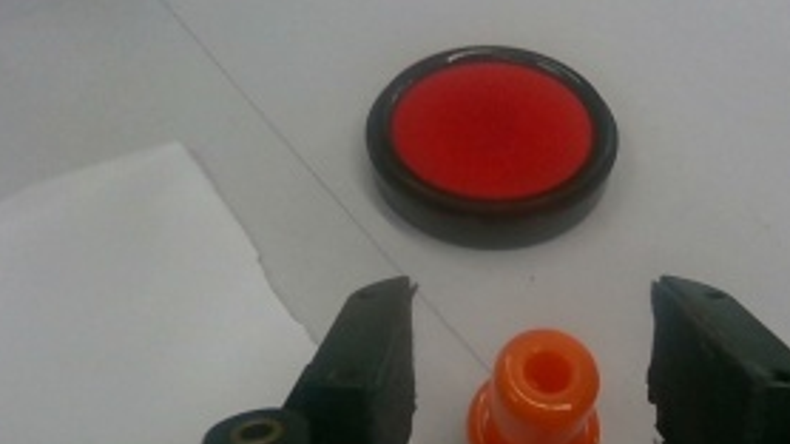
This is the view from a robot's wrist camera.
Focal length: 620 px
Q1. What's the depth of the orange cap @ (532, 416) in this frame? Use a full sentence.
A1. The orange cap @ (532, 416) sits 8.9cm from the camera.

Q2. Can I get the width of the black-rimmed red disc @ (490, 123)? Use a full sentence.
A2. The true width of the black-rimmed red disc @ (490, 123) is 6.5cm.

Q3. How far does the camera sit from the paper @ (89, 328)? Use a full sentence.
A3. From where the picture was taken, the paper @ (89, 328) is about 14.6cm away.

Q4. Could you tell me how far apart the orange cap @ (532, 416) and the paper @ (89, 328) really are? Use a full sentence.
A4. The orange cap @ (532, 416) and the paper @ (89, 328) sit about 11.5cm from each other.

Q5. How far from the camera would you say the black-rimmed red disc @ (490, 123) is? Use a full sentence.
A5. The range from the camera to the black-rimmed red disc @ (490, 123) is 17.0cm.

